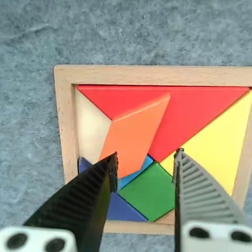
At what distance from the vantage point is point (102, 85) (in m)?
0.13

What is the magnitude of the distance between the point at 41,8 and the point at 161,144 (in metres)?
0.10

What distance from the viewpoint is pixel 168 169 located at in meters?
0.15

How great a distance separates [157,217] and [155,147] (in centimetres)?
5.6

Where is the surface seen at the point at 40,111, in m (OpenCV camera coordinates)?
(-0.054, -0.009, 0.150)

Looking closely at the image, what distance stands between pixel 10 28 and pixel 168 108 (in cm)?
9.9

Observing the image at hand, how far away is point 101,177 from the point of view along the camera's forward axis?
0.11 m

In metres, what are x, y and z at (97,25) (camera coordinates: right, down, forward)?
(-0.015, -0.055, 0.130)

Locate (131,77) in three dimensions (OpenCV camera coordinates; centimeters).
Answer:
(0.3, -2.7, 13.1)

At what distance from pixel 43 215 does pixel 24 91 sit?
3.43 inches

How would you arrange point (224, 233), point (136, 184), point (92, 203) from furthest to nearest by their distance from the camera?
point (136, 184) → point (92, 203) → point (224, 233)

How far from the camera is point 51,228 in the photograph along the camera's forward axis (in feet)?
0.26

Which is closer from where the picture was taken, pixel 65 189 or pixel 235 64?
pixel 65 189

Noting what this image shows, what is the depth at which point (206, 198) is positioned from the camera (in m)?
0.09

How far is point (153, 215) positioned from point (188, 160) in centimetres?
7.1

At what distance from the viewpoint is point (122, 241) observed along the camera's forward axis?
189 mm

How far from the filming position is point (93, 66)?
130mm

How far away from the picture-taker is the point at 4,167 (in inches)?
6.55

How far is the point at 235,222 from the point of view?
3.08 inches

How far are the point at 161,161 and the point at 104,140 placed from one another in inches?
1.52

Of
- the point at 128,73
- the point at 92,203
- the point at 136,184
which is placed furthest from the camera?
the point at 136,184

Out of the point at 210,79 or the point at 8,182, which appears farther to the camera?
the point at 8,182

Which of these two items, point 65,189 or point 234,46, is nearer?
point 65,189
